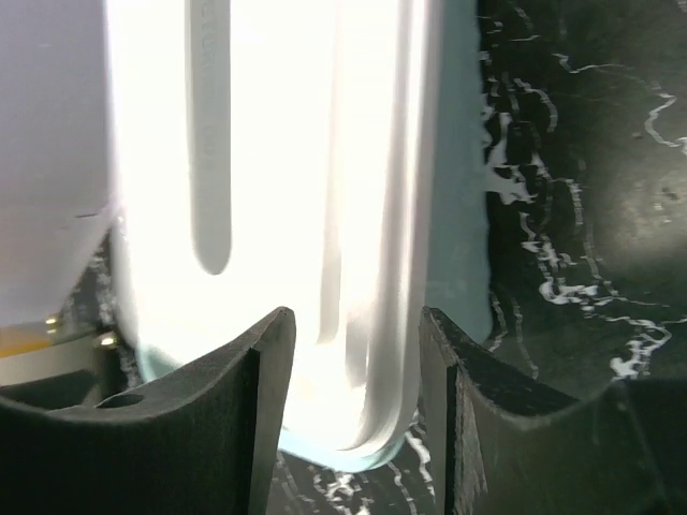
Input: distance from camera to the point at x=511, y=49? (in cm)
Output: 27.7 cm.
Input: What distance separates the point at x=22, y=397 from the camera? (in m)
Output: 0.364 m.
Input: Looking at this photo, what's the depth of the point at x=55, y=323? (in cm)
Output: 69.2 cm.
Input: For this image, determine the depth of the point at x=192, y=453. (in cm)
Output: 6.7 cm.
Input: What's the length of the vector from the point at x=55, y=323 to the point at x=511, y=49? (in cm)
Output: 69.6 cm.
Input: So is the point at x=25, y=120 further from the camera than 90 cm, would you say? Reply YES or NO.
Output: NO.
